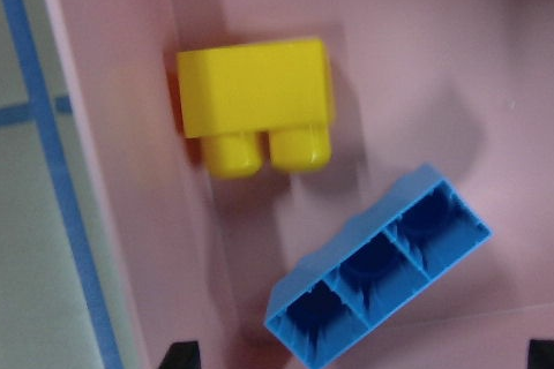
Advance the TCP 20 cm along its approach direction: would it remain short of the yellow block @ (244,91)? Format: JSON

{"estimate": false}

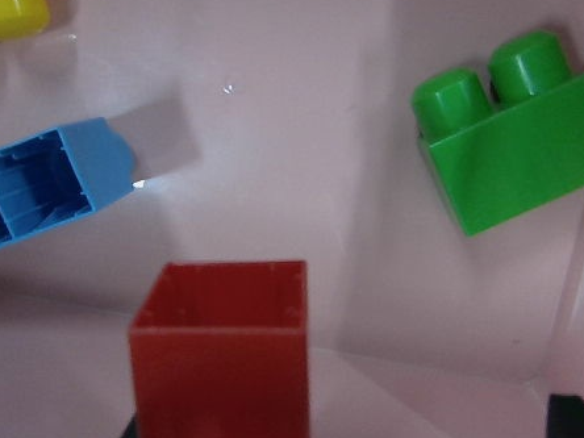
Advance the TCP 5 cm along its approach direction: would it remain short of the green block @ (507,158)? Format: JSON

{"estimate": true}

